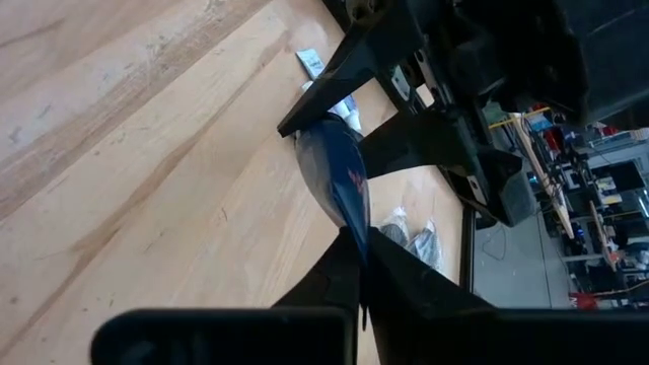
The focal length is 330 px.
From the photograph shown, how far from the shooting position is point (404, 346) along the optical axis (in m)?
0.06

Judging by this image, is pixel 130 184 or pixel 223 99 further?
pixel 223 99

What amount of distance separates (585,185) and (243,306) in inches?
191.91

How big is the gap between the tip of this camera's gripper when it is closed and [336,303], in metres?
0.05

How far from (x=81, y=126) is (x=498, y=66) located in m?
0.25

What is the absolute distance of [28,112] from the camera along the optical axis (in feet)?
0.64

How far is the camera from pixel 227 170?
0.955 feet

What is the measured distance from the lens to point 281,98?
0.37m

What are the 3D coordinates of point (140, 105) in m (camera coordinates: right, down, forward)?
(-0.141, -0.060, 0.248)

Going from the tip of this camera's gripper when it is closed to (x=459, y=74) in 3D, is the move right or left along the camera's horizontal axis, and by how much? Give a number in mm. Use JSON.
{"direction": "right", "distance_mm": 50}

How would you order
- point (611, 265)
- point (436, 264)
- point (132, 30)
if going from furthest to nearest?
point (611, 265), point (436, 264), point (132, 30)

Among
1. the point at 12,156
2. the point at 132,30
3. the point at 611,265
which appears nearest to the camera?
the point at 12,156

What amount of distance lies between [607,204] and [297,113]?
503.2 centimetres

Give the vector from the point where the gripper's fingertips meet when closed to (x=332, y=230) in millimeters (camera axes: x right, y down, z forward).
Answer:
(-4, 33, 263)

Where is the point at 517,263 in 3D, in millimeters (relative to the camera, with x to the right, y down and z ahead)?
(2067, 845, 3523)

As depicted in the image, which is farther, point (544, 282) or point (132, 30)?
point (544, 282)

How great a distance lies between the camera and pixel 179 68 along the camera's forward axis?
283 mm

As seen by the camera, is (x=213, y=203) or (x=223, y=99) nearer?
(x=213, y=203)

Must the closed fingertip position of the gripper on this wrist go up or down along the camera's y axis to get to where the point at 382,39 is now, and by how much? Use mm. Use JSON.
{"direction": "up", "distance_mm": 79}

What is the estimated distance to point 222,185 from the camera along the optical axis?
0.28m

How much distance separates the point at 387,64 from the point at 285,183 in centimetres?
21.5

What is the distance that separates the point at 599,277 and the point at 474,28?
524.5cm

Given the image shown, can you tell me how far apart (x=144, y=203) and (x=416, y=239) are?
34.9cm

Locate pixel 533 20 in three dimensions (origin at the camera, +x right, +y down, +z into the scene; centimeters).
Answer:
(7.7, -6.1, 12.1)

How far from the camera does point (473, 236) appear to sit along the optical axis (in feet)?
2.16

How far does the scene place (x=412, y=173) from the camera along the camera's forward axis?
22.34 inches

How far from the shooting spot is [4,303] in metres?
0.17
